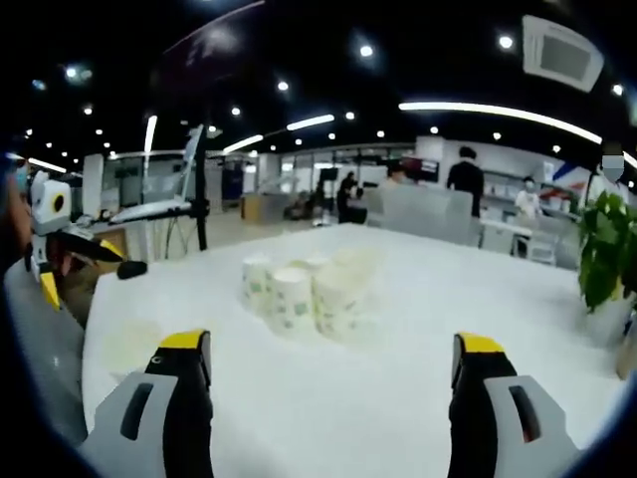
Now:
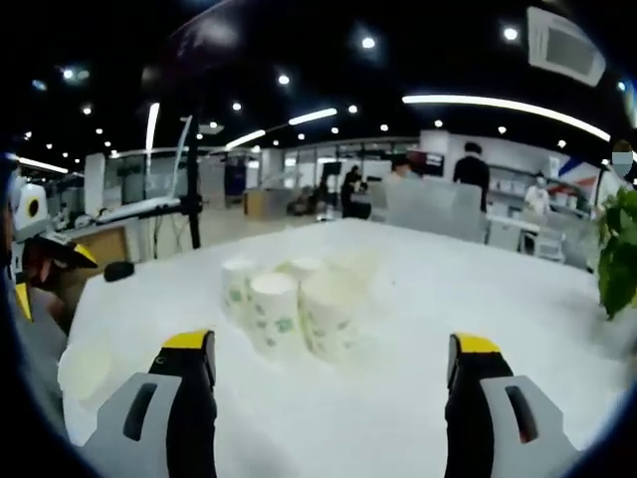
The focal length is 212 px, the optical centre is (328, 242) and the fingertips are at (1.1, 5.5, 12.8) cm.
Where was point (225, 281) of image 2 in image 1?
[245, 275]
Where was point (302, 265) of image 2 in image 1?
[311, 261]
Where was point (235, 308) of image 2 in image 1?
[254, 298]
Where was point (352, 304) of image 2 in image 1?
[356, 300]
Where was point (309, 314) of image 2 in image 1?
[321, 299]
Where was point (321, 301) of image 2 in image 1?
[332, 288]
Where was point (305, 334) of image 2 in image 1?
[316, 317]
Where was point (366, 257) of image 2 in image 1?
[366, 257]
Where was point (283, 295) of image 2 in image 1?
[301, 282]
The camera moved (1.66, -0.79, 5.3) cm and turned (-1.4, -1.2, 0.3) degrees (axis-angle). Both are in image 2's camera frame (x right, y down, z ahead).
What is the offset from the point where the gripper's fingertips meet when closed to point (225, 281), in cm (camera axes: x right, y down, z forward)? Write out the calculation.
Match in image 1: (245, 275)
Lens distortion: too large to triangulate
Depth by eye ~ 24.9 cm
Right of the camera ~ -13.4 cm
Down from the camera ~ 5.0 cm
From the fingertips = (right, down, depth) - fingertips = (-13.4, 5.0, 24.9) - (1.1, 5.5, 12.8) = (-14.5, -0.5, 12.1) cm
Between the fingers? no
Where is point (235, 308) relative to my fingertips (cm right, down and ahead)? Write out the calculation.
Match in image 1: (254, 298)
Lens distortion: too large to triangulate
Depth by eye ~ 25.1 cm
Right of the camera ~ -12.3 cm
Down from the camera ~ 8.7 cm
From the fingertips = (right, down, depth) - fingertips = (-12.3, 8.7, 25.1) - (1.1, 5.5, 12.8) = (-13.4, 3.2, 12.3) cm
Between the fingers? no
